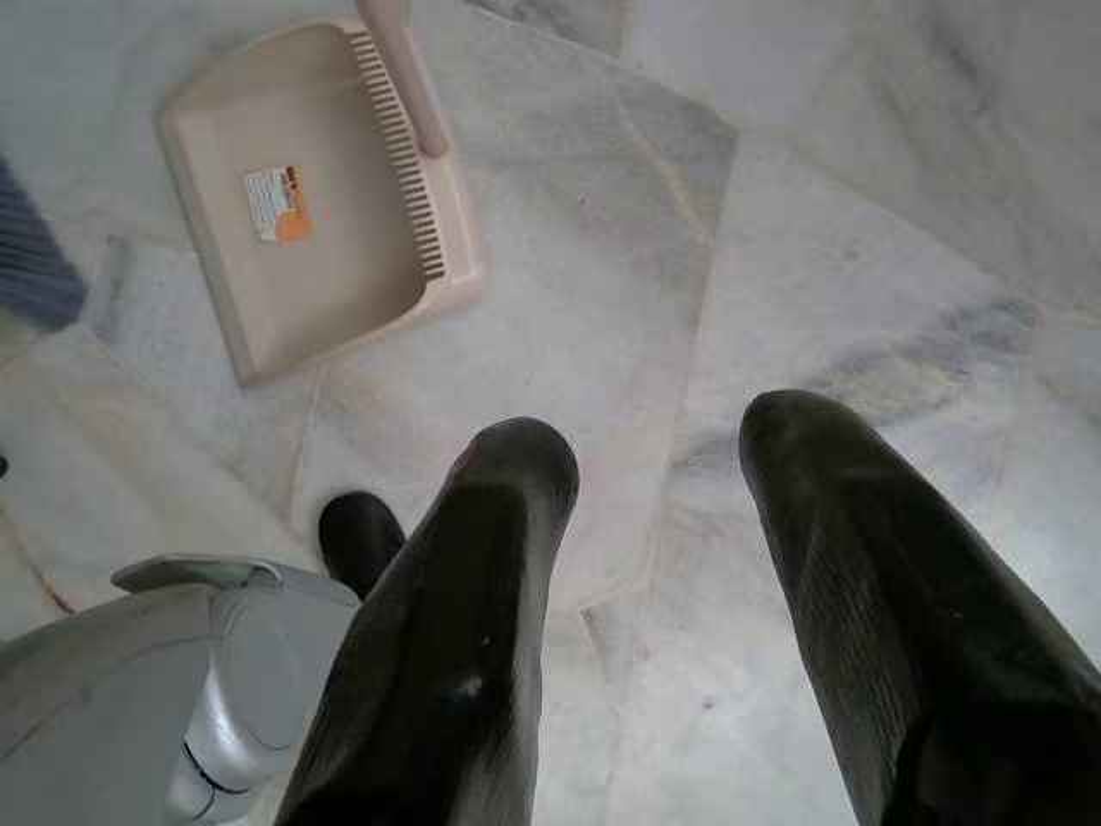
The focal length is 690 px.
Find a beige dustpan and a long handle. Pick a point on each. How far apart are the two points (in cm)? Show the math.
Beige dustpan: at (312, 150), depth ≈ 60.4 cm
Long handle: at (406, 69), depth ≈ 39.1 cm
Difference in the image plane ≈ 13.3 cm
Depth difference = 60.4 − 39.1 = 21.3 cm
Distance = √(difference in the image plane² + depth difference²) = √(13.3² + 21.3²) = 25.1 cm
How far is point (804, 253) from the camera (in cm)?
66.5
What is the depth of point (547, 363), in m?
0.64
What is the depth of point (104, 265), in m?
0.61
